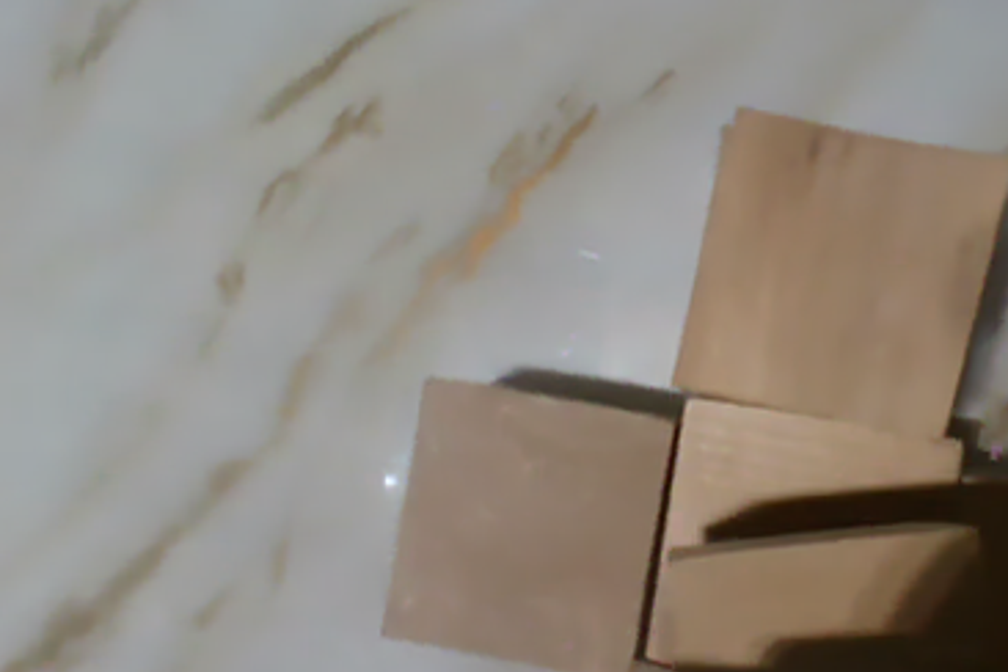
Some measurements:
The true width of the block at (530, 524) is 2.2 inches.
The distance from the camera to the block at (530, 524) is 10.8 inches.
